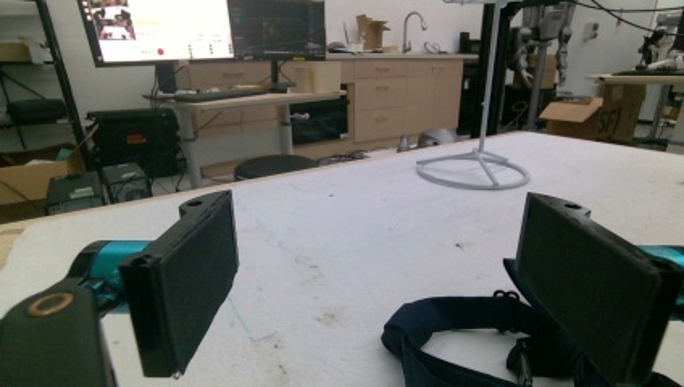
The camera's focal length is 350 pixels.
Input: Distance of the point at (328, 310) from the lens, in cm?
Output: 20.5cm.
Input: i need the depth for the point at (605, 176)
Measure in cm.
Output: 42.7cm.
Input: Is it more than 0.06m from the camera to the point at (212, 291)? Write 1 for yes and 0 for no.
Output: 1
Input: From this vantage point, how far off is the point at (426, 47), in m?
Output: 3.431m.
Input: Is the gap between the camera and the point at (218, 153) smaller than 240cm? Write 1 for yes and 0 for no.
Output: 1
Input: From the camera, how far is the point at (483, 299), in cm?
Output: 18.4cm.
